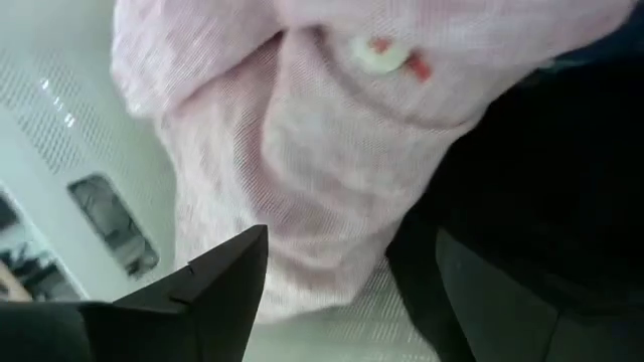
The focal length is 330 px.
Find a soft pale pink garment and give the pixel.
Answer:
(303, 151)

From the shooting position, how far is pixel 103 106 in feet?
0.750

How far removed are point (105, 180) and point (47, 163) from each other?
0.108 ft

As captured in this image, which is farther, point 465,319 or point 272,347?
point 272,347

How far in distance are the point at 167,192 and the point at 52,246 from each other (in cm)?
7.8

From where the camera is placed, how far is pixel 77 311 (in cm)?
3.4

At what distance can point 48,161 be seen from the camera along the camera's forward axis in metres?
0.207

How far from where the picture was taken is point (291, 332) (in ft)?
0.740

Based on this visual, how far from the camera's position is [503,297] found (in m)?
0.073

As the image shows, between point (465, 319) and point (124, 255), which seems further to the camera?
point (124, 255)

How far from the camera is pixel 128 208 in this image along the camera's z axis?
234 millimetres

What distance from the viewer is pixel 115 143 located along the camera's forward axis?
237 millimetres

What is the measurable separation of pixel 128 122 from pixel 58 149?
4.7cm

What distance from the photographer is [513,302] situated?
70 millimetres

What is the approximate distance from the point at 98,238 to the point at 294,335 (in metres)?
0.148

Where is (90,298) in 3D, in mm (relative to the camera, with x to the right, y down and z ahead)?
(-150, 73, 206)

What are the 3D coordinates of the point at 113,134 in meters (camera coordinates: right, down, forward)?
(-0.155, -0.037, 0.236)

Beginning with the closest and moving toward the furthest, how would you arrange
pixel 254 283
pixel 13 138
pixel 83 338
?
pixel 83 338 < pixel 254 283 < pixel 13 138
